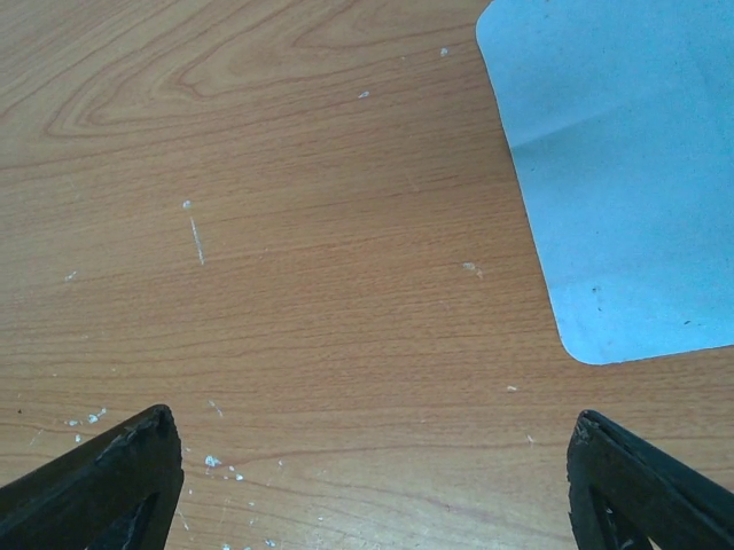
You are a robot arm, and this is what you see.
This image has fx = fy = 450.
distance, fingertips to the pale blue cloth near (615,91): 13.8 cm
